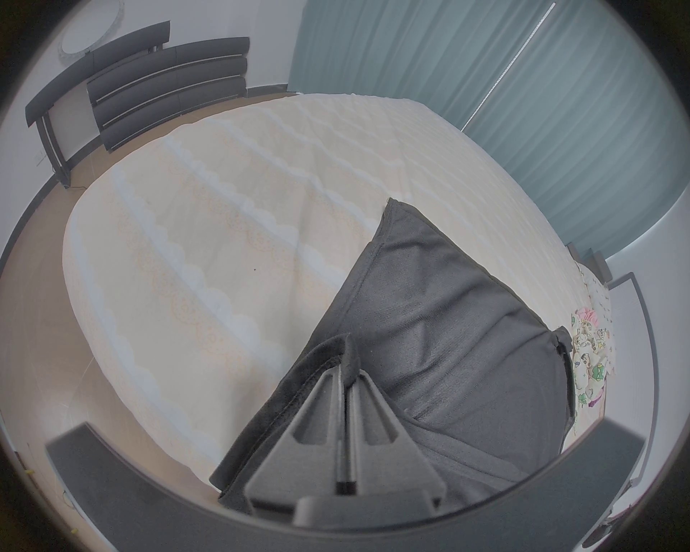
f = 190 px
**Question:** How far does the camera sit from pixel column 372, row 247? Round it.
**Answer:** Approx. 7 in.

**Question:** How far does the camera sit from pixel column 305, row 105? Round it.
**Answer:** Approx. 11 in.

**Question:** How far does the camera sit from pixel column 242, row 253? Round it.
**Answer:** Approx. 5 in.

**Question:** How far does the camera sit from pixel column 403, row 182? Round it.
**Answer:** Approx. 10 in.

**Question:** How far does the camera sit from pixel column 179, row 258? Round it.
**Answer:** Approx. 5 in.

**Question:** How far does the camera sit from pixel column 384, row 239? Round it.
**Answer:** Approx. 7 in.

